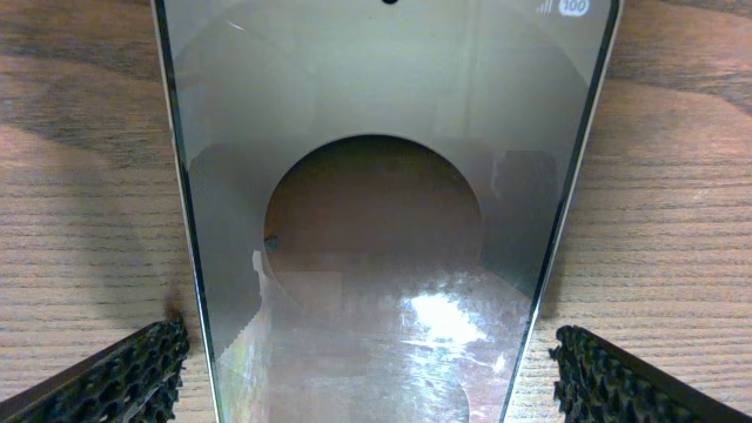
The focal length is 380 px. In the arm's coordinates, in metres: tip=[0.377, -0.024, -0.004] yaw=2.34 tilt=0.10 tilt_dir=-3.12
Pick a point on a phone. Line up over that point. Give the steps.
Phone: pixel (388, 235)
Where the gripper would land: (374, 337)
Error right in the image ~ 0.003 m
Error up in the image ~ 0.029 m
Image right, in the arm's axes = (cos(yaw), sin(yaw)) = (cos(2.34), sin(2.34)) = (-0.696, 0.718)
Image up, in the arm's axes = (-sin(yaw), cos(yaw)) = (-0.718, -0.696)
Move = error right * image right + error up * image up = 0.003 * (-0.696, 0.718) + 0.029 * (-0.718, -0.696) = (-0.023, -0.018) m
Target = tip + move = (0.377, -0.024) + (-0.023, -0.018) = (0.354, -0.042) m
Length of the move = sqrt((-0.023)**2 + (-0.018)**2) = 0.029 m
Lined up before moving (within 0.02 m)? 0.029 >= 0.02, so no
